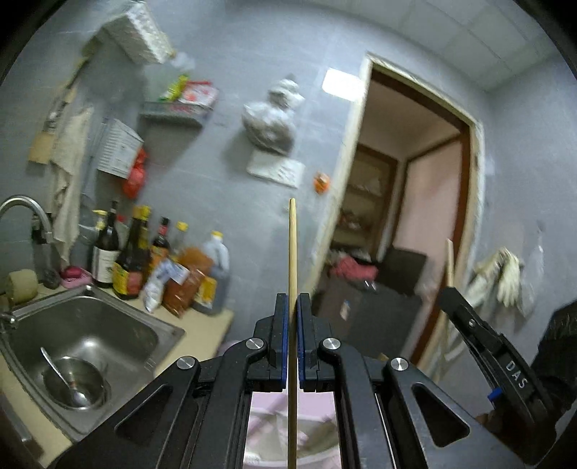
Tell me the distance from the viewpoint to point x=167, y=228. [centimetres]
65.6
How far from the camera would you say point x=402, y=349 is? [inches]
47.4
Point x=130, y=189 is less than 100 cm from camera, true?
Yes
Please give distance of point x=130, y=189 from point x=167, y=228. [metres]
0.201
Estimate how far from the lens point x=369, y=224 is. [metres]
2.086
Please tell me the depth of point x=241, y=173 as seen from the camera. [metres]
0.700
